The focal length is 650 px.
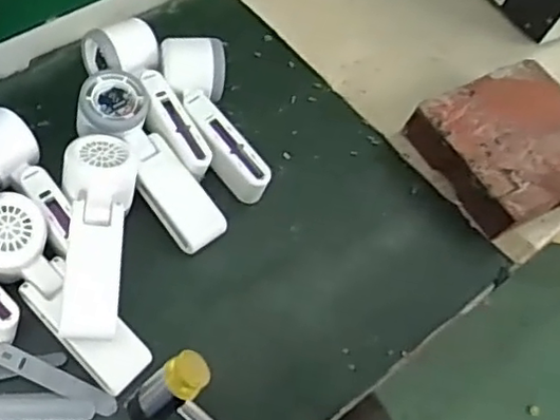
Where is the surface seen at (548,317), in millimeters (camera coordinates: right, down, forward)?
(538, 218, 1521)

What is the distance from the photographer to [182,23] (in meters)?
0.651

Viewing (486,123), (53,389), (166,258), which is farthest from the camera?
(486,123)

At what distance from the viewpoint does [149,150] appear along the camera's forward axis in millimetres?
534

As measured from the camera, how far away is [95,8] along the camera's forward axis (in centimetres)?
62.9

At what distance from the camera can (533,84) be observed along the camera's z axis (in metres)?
0.647

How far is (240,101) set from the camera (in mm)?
620

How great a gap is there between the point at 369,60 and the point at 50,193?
1.189 ft

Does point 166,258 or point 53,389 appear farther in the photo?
point 166,258

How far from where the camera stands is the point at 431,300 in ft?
1.820

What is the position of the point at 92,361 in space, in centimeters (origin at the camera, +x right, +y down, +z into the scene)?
(-13.5, 10.9, 45.3)

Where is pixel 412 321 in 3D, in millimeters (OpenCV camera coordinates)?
(97, 85, 545)

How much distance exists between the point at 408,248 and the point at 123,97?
0.885 ft

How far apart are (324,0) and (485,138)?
0.230 m

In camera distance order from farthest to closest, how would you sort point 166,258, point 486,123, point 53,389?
point 486,123 → point 166,258 → point 53,389

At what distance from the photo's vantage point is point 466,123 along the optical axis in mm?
617

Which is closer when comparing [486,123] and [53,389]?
[53,389]

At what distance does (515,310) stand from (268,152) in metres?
1.070

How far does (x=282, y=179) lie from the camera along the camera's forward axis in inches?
23.02

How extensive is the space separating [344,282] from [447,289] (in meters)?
0.080

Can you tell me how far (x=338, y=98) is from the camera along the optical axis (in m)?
0.656

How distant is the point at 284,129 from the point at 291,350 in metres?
0.211
